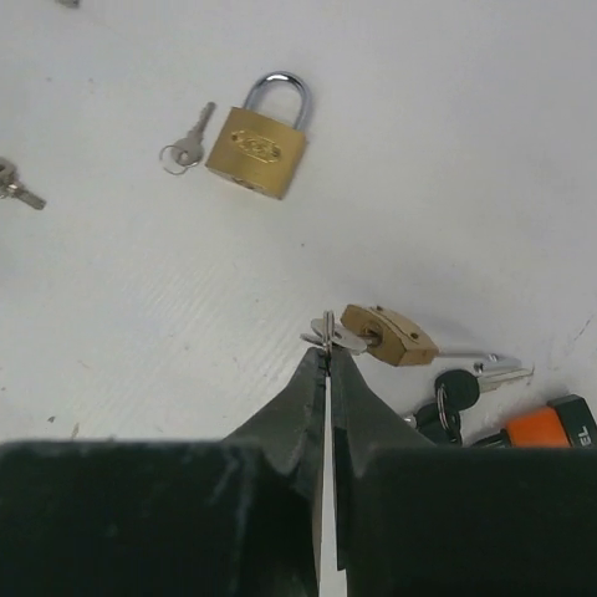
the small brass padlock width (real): 0.05 meters
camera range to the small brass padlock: 0.27 meters
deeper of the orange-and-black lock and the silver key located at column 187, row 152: The silver key
